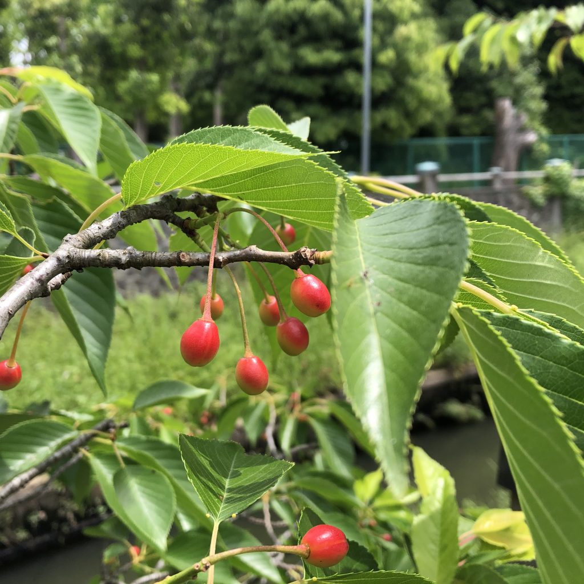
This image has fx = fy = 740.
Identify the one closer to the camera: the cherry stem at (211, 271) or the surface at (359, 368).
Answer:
The surface at (359, 368)
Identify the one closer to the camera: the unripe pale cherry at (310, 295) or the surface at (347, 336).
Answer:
The surface at (347, 336)
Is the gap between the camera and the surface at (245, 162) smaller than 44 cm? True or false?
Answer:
True
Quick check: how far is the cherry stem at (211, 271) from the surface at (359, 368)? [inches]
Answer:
2.4 in
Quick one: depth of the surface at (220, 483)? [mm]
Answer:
209 mm
